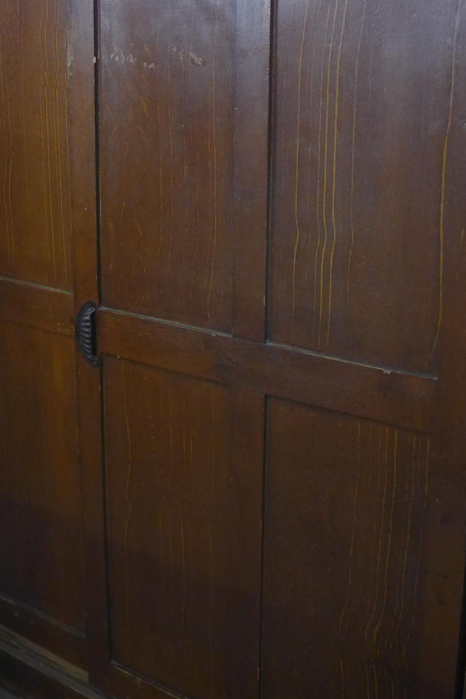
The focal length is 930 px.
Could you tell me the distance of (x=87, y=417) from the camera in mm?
1762

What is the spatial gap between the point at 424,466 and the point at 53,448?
830 millimetres

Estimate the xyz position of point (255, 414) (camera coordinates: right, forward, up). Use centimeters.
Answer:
(4, 151, -10)

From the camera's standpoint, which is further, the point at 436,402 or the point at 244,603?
the point at 244,603

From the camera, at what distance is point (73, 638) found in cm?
194

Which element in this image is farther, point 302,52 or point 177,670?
point 177,670

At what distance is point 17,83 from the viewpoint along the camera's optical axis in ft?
5.71

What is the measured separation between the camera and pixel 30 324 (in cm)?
184

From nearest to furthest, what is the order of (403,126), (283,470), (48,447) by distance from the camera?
(403,126)
(283,470)
(48,447)

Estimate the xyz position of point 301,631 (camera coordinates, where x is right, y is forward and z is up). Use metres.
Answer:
(0.11, 1.56, -0.47)

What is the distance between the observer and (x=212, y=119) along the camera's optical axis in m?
1.46

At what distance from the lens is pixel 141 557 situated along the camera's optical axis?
1756 millimetres

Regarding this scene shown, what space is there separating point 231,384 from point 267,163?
36 centimetres

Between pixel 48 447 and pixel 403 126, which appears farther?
pixel 48 447

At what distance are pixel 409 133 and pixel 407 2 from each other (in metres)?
0.17

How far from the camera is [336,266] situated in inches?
54.2

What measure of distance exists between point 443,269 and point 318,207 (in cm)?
22

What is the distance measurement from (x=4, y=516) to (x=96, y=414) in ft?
1.46

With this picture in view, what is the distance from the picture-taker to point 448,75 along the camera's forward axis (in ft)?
4.02

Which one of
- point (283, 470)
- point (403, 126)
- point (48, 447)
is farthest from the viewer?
point (48, 447)

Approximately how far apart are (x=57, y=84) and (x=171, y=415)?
2.07 ft

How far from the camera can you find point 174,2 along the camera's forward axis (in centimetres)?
147

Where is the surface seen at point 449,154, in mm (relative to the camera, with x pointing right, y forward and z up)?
(286, 1234, 257)
